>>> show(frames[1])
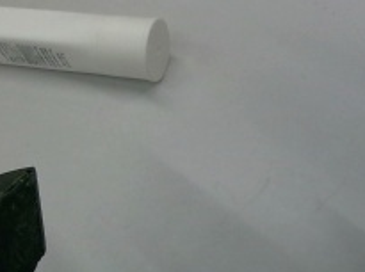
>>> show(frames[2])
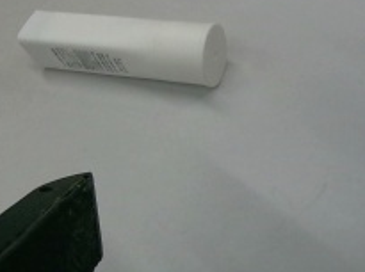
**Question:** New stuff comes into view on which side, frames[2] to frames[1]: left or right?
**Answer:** right

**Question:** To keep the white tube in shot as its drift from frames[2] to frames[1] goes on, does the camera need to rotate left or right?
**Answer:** left

